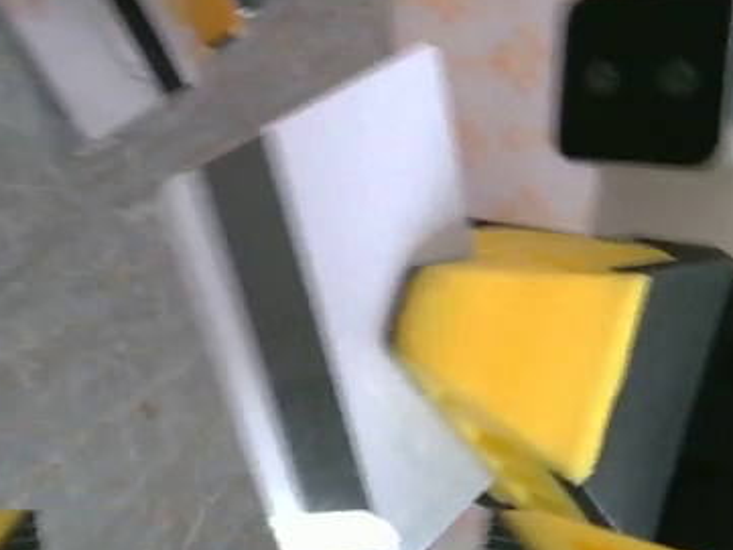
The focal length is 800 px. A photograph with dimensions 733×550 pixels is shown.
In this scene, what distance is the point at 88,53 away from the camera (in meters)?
0.324

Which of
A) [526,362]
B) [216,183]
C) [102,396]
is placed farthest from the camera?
[102,396]

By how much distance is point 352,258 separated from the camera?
11.8 centimetres

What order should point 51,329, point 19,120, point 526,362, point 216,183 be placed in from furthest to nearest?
point 51,329 → point 19,120 → point 526,362 → point 216,183

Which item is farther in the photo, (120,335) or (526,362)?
(120,335)

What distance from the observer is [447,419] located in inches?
5.52

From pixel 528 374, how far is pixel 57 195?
270 mm

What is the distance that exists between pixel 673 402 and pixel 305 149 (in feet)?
0.277

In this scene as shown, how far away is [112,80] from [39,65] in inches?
1.24

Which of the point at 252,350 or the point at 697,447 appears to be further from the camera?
the point at 697,447

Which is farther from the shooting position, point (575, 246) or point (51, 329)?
point (51, 329)

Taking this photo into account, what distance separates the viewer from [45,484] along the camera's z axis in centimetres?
33.6

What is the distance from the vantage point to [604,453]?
13.3cm

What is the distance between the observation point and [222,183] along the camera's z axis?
9.9cm

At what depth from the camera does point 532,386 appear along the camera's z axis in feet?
0.420

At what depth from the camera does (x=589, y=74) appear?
0.648 feet

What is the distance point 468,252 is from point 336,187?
0.111 ft

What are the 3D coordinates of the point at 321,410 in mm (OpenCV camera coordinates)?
(-7, 20, 119)

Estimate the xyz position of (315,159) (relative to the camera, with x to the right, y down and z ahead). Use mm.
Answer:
(-7, -16, 109)

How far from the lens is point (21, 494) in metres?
0.323

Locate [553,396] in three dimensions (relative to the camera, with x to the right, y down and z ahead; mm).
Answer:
(28, 19, 128)

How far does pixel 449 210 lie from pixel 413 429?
3.7 cm

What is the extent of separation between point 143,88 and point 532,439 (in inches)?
10.61
